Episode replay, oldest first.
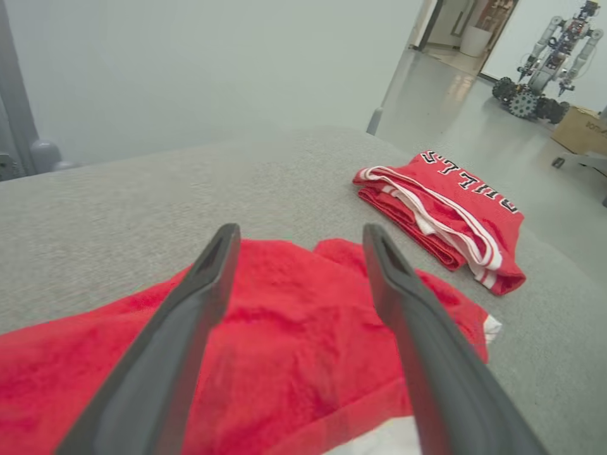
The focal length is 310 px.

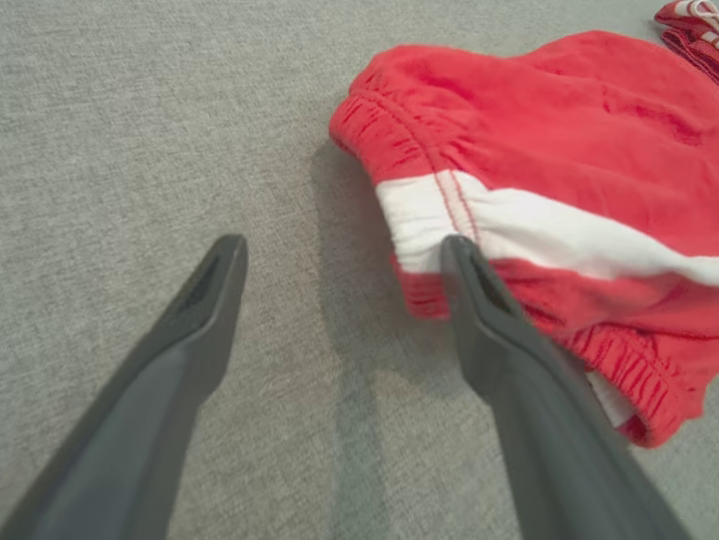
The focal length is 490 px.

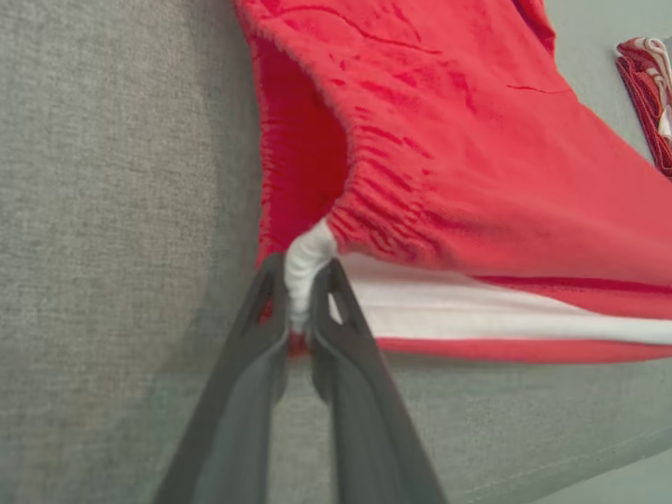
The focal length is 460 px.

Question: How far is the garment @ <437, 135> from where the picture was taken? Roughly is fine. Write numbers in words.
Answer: one hundred seventy-five millimetres

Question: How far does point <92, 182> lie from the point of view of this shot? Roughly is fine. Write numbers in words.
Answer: one hundred fourteen millimetres

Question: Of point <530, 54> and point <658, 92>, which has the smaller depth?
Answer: point <530, 54>

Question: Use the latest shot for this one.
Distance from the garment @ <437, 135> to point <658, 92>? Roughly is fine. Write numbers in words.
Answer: three hundred sixty-five millimetres

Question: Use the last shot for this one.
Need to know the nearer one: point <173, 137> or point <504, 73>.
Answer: point <173, 137>

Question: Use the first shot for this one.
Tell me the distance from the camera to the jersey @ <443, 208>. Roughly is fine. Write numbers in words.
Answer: three hundred forty-four millimetres

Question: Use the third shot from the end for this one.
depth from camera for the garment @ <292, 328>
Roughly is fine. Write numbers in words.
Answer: one hundred seventy-two millimetres

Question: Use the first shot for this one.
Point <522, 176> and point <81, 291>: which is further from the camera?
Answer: point <522, 176>

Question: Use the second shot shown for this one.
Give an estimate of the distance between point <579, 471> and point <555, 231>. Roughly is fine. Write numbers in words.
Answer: sixty-four millimetres

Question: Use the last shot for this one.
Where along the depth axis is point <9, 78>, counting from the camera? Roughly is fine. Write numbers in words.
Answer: one hundred five millimetres

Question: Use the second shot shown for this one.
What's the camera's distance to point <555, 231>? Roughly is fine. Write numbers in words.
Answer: one hundred fifteen millimetres

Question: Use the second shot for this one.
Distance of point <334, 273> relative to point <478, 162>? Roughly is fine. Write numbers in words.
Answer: fifty-six millimetres

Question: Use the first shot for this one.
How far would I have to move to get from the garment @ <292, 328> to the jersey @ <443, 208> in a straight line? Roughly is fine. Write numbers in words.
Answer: two hundred forty-nine millimetres

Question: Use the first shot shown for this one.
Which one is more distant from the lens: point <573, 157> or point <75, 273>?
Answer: point <573, 157>

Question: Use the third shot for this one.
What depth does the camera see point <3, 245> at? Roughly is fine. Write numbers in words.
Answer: ninety-nine millimetres

